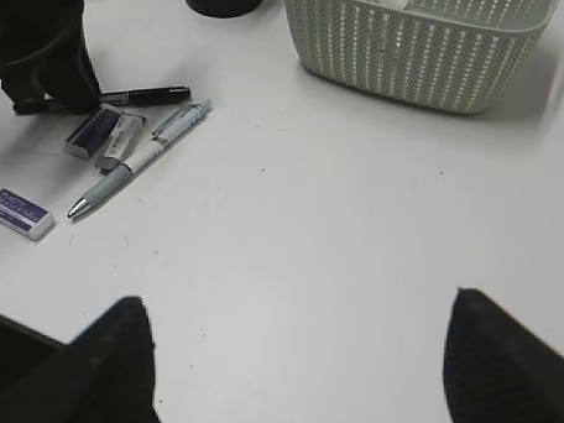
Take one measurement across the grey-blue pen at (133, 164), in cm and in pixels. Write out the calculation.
True span ≈ 14.1 cm
Edge pixels: (71, 218), (208, 100)
Span in the image = sqrt((208 - 71)^2 + (218 - 100)^2) = 181 px
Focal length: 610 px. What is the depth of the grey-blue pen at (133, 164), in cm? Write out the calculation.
Distance from the camera = focal length * true span / span in the image = 610 * 14.1 / 181 = 47.5 cm
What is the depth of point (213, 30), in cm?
55.2
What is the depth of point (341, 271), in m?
0.39
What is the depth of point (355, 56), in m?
0.47
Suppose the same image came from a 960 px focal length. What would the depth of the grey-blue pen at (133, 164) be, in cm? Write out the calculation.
Distance from the camera = focal length * true span / span in the image = 960 * 14.1 / 181 = 74.8 cm
